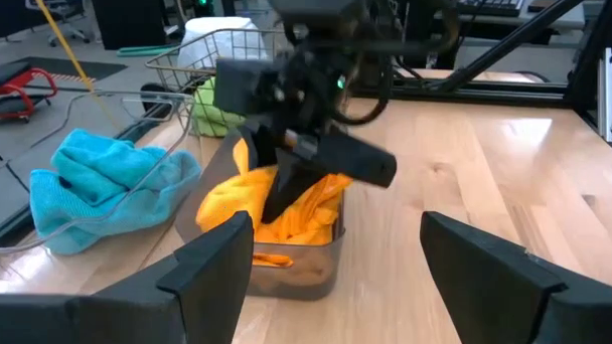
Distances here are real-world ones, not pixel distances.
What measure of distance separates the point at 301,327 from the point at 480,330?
0.224 m

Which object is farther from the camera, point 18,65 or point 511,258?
point 18,65

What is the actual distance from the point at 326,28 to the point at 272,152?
0.119 m

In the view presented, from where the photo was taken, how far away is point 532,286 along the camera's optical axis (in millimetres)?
60

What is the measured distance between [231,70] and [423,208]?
0.891 ft

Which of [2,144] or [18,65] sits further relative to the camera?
[18,65]

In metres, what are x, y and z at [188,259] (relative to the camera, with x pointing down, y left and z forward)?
(0.019, 0.026, 0.072)

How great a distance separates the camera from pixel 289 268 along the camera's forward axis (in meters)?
0.262

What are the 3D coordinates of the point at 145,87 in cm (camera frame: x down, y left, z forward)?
(-16.9, 32.0, 65.0)

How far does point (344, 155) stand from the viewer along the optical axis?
0.733 feet

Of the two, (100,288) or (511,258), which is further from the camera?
(100,288)

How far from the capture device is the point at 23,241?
357 millimetres

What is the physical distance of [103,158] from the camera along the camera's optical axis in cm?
35.4

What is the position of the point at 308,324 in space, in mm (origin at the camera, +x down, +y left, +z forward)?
(130, -2, 275)

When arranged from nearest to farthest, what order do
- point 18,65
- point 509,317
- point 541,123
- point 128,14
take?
point 509,317 < point 541,123 < point 18,65 < point 128,14

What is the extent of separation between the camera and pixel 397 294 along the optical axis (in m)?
0.295

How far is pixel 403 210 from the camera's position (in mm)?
384

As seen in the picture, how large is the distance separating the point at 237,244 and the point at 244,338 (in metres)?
0.219

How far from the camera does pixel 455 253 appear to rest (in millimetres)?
85

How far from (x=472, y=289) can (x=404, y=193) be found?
340 millimetres

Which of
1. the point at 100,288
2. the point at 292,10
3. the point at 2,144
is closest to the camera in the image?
the point at 292,10

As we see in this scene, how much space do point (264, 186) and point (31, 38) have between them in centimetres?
586.9

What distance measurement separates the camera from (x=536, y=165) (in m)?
0.445
